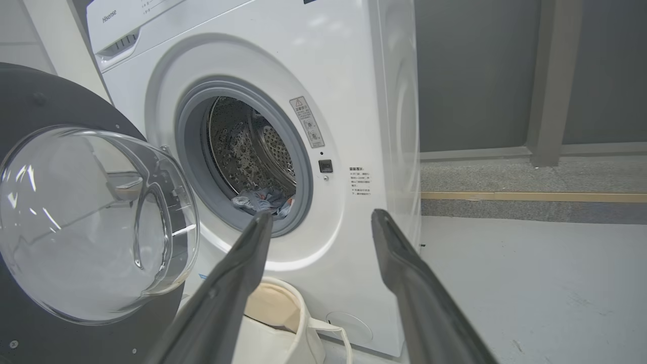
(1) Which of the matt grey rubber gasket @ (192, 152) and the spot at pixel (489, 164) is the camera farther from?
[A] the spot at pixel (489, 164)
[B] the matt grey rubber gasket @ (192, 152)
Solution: [A]
